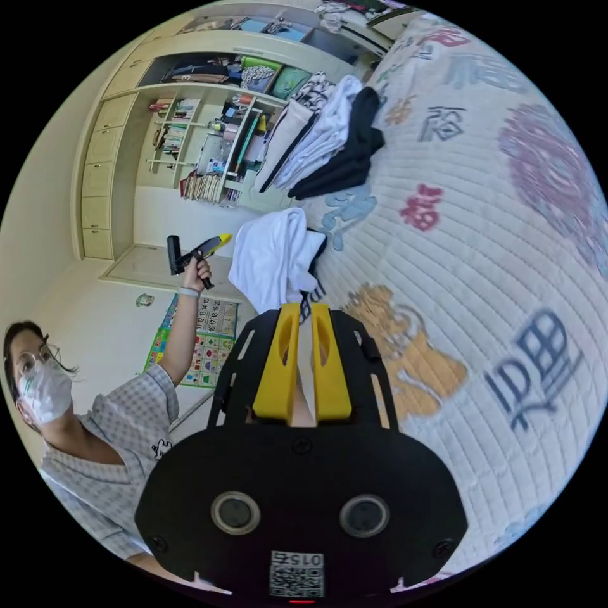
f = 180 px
Give me the range from the camera to point <268, 373>. Answer in centimetres. No need to be exact.
7 centimetres

Which one is closer to the lens, point <308, 151> or point <215, 370>, in this image?
point <308, 151>

Depth to point <218, 394>, please. Answer in centimetres. No need to be exact.
6 centimetres

What's the camera depth reading for point <429, 178>? Answer in centimetres. No need to be exact.
12 centimetres

Looking at this photo, is point <365, 296> farther from the camera than point <278, 196>?
no

